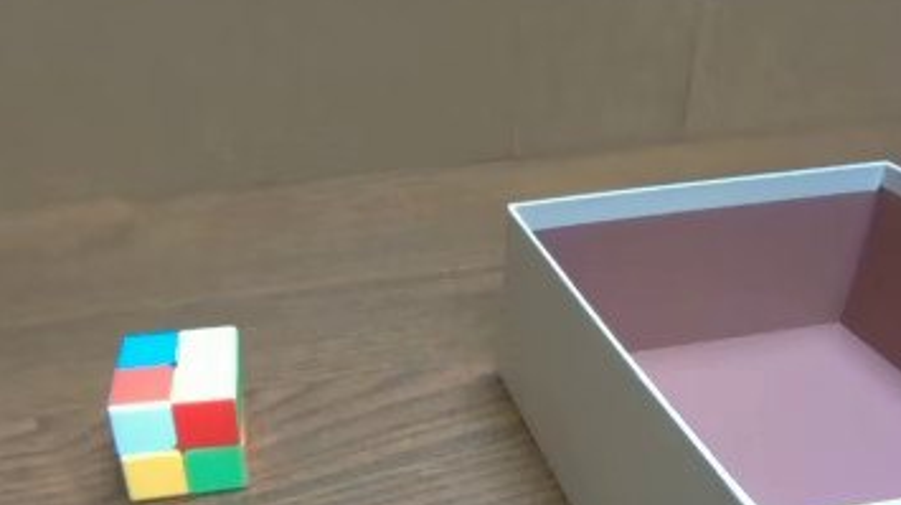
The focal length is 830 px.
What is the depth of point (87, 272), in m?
0.509
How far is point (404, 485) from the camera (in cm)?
34.2
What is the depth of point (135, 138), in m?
0.581
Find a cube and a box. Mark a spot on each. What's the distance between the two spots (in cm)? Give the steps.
Cube: at (173, 386), depth ~ 32.2 cm
Box: at (805, 351), depth ~ 41.1 cm
Offset across the image ~ 29.6 cm
Depth offset = 41.1 - 32.2 = 8.9 cm
Total distance = sqrt(offset across the image**2 + depth offset**2) = sqrt(29.6**2 + 8.9**2) = 30.9 cm
